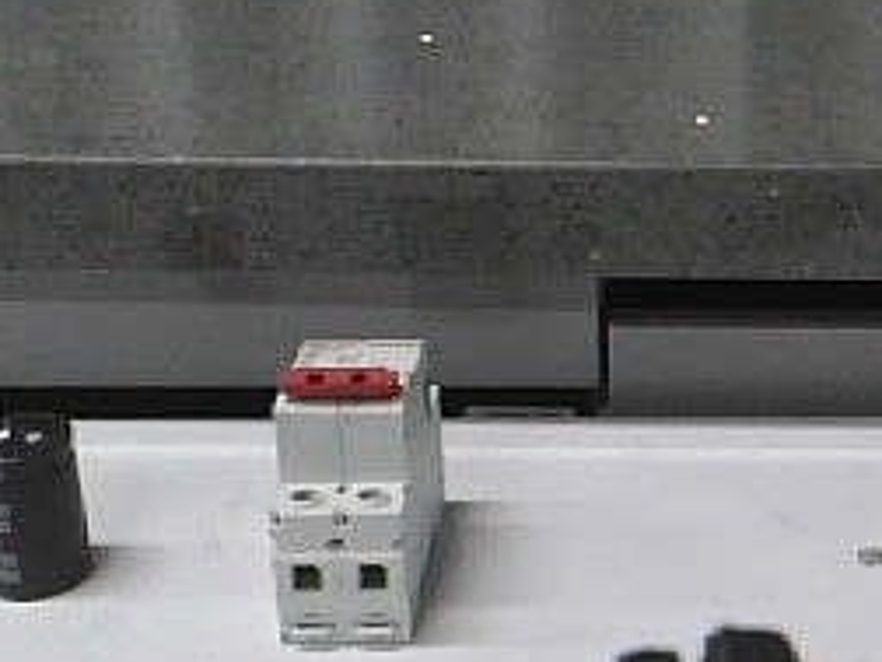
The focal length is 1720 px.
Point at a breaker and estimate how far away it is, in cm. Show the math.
Pixel: (358, 404)
Edges: (357, 341), (357, 642)
Apparent size = 642 - 341 = 301 px
Physical size ≈ 8.3 cm
Distance from the camera = focal length × physical size / apparent size = 1720 × 8.3 / 301 = 47.4 cm
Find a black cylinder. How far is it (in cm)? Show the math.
Pixel: (22, 485)
Edges: (9, 414), (46, 596)
Apparent size = √((46 - 9)² + (596 - 414)²) = 186 px
Physical size ≈ 5.3 cm
Distance from the camera = focal length × physical size / apparent size = 1720 × 5.3 / 186 = 49.0 cm
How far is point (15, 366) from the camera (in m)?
0.582
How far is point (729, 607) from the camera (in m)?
0.490
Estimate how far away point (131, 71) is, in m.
0.651
